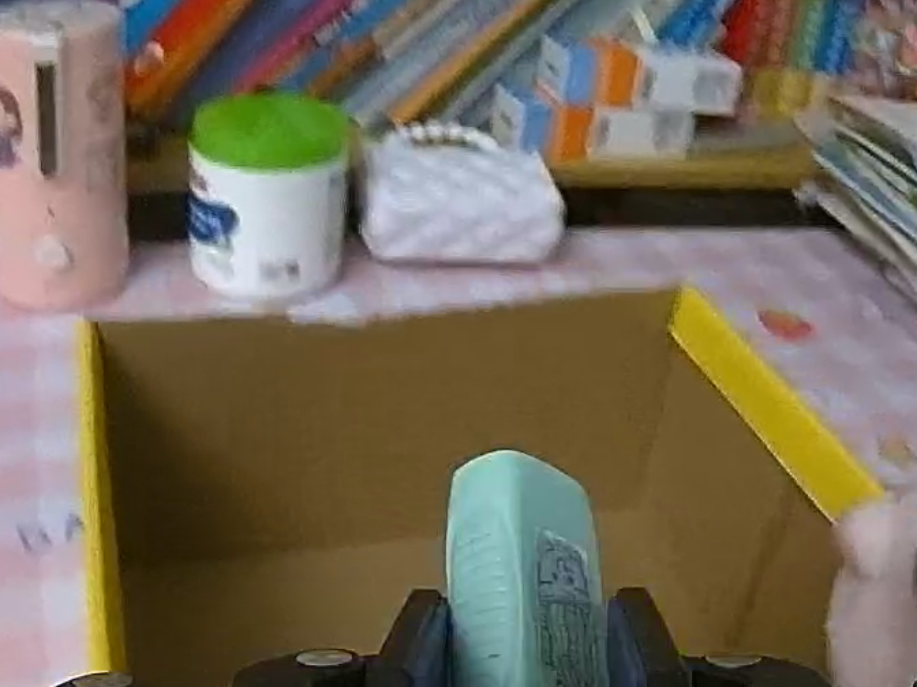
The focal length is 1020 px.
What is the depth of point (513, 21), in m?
0.715
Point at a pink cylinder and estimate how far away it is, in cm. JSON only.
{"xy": [52, 158], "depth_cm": 48.4}
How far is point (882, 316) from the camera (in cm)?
69.4
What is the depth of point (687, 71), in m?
0.741
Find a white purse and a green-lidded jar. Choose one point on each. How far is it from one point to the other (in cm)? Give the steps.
White purse: at (461, 206), depth ≈ 61.9 cm
Green-lidded jar: at (270, 199), depth ≈ 53.9 cm
Gap in the image plane ≈ 9.9 cm
Depth gap = 61.9 - 53.9 = 8.0 cm
Straight-line distance = sqrt(gap in the image plane^2 + depth gap^2) = sqrt(9.9^2 + 8.0^2) = 12.7 cm
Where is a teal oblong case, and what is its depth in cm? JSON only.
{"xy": [530, 656], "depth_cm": 13.0}
